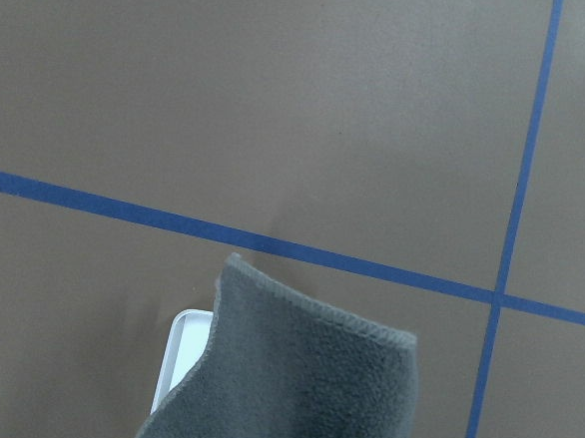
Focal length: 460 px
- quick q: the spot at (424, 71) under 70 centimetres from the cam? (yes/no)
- yes
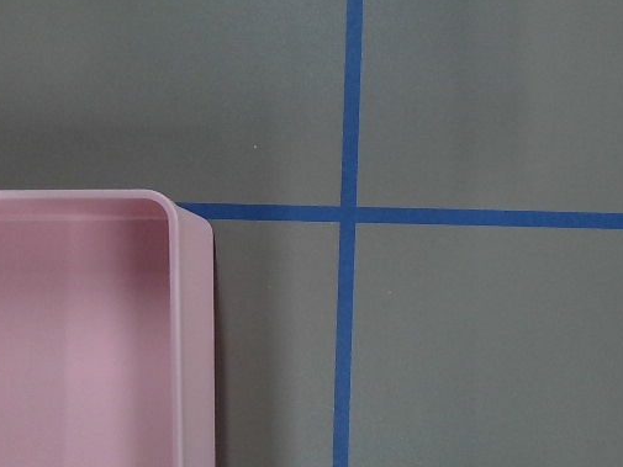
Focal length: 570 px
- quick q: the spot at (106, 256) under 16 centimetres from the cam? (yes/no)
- no
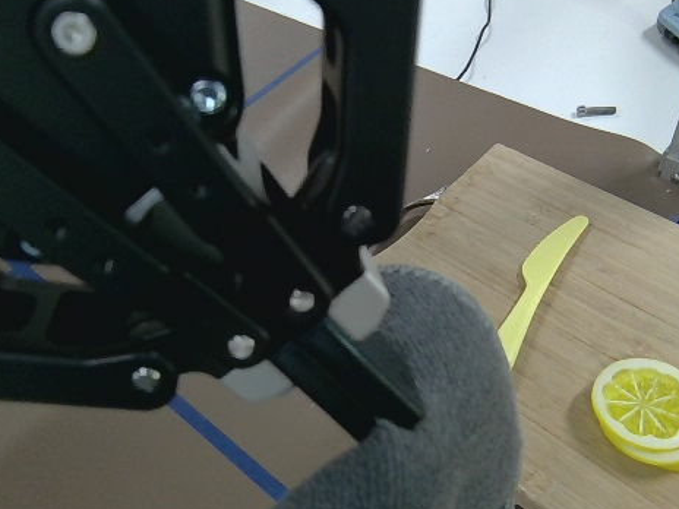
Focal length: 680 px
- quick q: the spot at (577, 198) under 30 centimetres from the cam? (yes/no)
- no
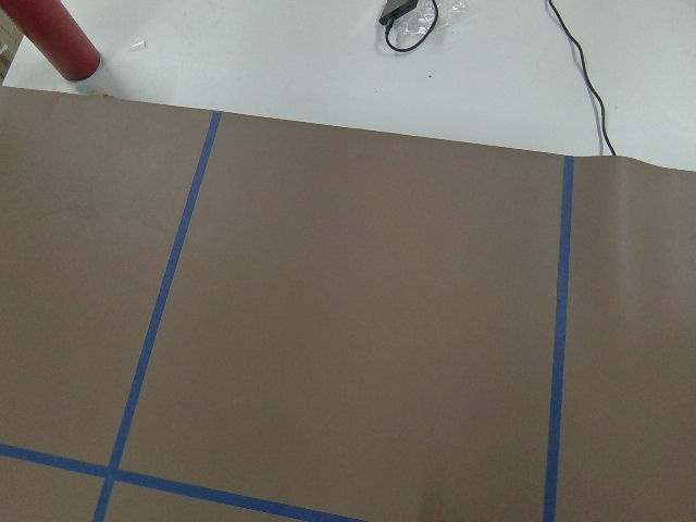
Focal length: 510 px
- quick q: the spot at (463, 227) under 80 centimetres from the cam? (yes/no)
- yes
